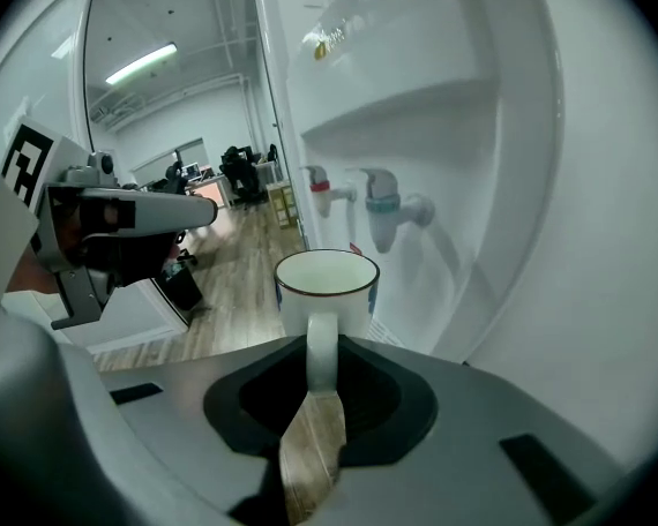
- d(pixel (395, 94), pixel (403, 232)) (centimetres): 12.1
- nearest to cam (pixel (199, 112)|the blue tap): blue tap
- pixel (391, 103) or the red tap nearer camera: pixel (391, 103)
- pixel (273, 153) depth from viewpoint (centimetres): 319.7
